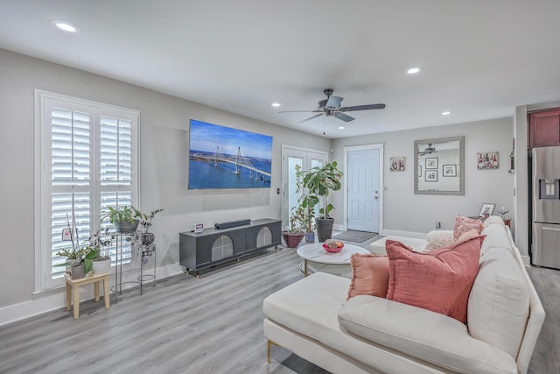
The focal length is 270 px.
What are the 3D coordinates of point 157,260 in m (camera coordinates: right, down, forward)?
(-1.65, 0.99, 3.63)

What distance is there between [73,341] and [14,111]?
2162 mm

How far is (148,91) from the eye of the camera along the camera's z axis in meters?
3.55

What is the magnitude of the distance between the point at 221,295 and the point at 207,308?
319 millimetres

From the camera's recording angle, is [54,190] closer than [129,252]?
Yes

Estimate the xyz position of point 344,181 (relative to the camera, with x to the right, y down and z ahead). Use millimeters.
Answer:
(1699, -139, 7133)

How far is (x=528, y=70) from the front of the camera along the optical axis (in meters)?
2.90

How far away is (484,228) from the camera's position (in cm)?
279

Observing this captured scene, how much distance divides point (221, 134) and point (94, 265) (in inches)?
95.1

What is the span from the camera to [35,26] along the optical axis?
6.95 feet

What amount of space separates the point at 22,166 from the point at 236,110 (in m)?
2.85

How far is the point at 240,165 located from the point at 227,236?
125cm

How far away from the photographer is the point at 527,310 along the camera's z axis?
117 cm

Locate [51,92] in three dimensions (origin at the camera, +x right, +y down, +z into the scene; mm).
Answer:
(-2323, -959, 2740)

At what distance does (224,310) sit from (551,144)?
525 centimetres

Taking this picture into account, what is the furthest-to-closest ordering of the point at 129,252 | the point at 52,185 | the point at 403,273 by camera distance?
the point at 129,252 > the point at 52,185 > the point at 403,273

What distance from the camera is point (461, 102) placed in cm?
407

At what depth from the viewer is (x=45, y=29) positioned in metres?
2.16

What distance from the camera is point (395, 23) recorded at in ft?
6.73

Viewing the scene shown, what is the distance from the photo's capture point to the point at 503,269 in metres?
1.32

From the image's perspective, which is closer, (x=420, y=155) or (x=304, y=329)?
(x=304, y=329)

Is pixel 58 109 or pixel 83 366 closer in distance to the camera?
pixel 83 366

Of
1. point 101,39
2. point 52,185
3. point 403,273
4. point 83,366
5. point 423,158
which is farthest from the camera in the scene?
point 423,158
